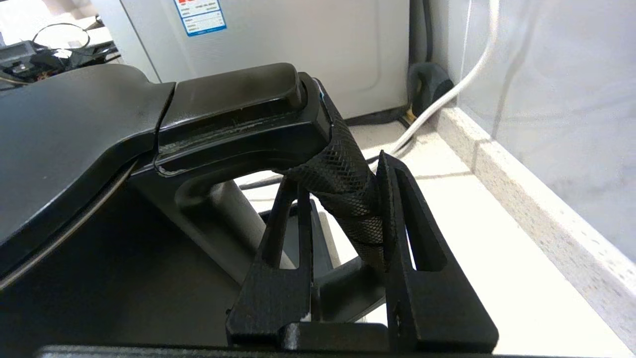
[request] What is the range offset of the point at column 547, row 148 behind the point at column 196, row 178, in mm? Answer in JSON.
[reply] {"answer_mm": 190}
[request] Give me the range from the camera to the point at column 409, row 297. In mm, please. Answer in JSON.
[reply] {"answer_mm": 72}
[request] I'd like to know which is nearer the camera: the point at column 246, row 144 or the point at column 585, row 269. Answer in JSON.
[reply] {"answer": "point at column 246, row 144"}
[request] Based on this photo, what's the distance between the point at column 585, row 269 and the point at column 246, row 144, in mm? Answer in JSON.
[reply] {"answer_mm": 285}
[request] What's the depth to the point at column 59, row 221, in mm? Answer in JSON.
[reply] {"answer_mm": 73}
